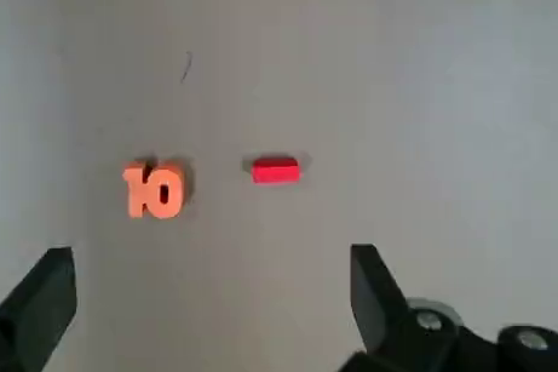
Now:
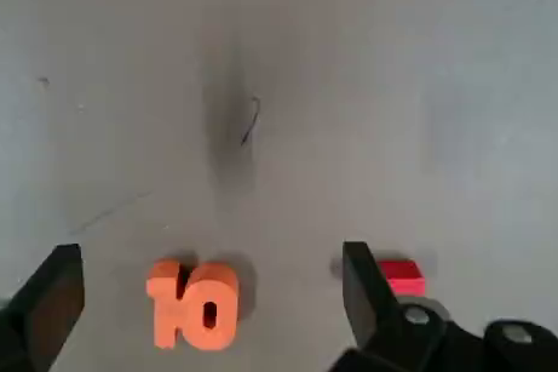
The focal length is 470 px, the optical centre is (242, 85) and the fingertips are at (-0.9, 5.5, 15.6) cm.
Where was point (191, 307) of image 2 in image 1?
[152, 188]
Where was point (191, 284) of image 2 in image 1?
[152, 172]
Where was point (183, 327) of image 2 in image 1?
[147, 203]
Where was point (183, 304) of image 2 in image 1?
[147, 186]
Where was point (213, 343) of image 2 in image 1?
[167, 213]
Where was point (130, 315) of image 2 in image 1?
[113, 198]
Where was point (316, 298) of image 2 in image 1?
[235, 186]
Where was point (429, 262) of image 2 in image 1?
[305, 160]
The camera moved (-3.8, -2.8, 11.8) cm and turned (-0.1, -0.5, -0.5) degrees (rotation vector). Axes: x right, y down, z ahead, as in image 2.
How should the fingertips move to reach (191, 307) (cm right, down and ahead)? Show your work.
Same point in image 1: (152, 188)
Lens distortion: small
Without the rotation = (152, 188) rotated by (0.1, 0.5, 0.5) degrees = (155, 186)
Parallax in y = 186 − 307 = -121 px
Pixels from centre = 186 − 85 = 101 px
Depth = (focal length × move down − pixels from centre × move ahead) / parallax = (470 × (-2.8) − 101 × 11.8) / (-121) = (-1316 − 1191.8) / (-121) = -2507.8 / (-121) = 20.7 cm
Right of the camera = (x − centre x) × depth / focal length = (191 − 242) × 20.7 / 470 = -2.2 cm
Down from the camera = (y − centre y) × depth / focal length = (307 − 85) × 20.7 / 470 = 9.8 cm
From the fingertips = (right, down, depth) − fingertips = (-2.2, 9.8, 20.7) − (-0.9, 5.5, 15.6) = (-1.3, 4.3, 5.1) cm
Is that point where the fingertips would close? no
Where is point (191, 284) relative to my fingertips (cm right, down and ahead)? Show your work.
Same point in image 1: (152, 172)
Lens distortion: small
Without the rotation = (152, 172) rotated by (0.1, 0.5, 0.5) degrees = (156, 170)
Parallax in y = 170 − 284 = -114 px
Pixels from centre = 170 − 85 = 85 px
Depth = (focal length × move down − pixels from centre × move ahead) / parallax = (470 × (-2.8) − 85 × 11.8) / (-114) = (-1316 − 1003) / (-114) = -2319 / (-114) = 20.3 cm
Right of the camera = (x − centre x) × depth / focal length = (191 − 242) × 20.3 / 470 = -2.2 cm
Down from the camera = (y − centre y) × depth / focal length = (284 − 85) × 20.3 / 470 = 8.6 cm
From the fingertips = (right, down, depth) − fingertips = (-2.2, 8.6, 20.3) − (-0.9, 5.5, 15.6) = (-1.3, 3.1, 4.7) cm
Is that point where the fingertips would close? no
